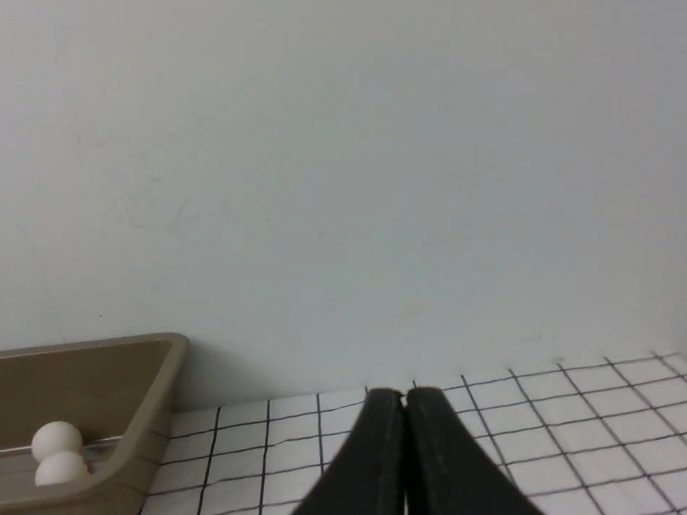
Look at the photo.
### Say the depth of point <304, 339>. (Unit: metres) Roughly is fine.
about 0.63 metres

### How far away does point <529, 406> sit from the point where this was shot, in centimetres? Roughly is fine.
about 58 centimetres

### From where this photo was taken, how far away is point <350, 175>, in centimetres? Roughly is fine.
about 58 centimetres

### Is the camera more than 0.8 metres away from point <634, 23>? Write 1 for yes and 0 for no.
0

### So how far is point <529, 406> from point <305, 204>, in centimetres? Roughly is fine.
about 27 centimetres

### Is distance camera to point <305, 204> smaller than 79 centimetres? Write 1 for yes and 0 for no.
1

